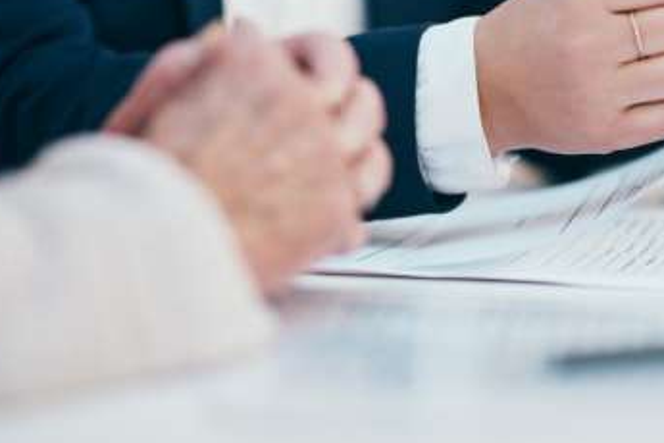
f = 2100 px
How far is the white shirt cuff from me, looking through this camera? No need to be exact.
0.92 meters.

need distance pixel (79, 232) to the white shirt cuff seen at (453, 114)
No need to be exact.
0.28 meters.

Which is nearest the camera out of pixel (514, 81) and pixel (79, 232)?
Pixel (79, 232).

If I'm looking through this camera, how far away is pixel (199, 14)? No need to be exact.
1.11 meters.

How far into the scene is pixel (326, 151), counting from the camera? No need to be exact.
0.75 meters.

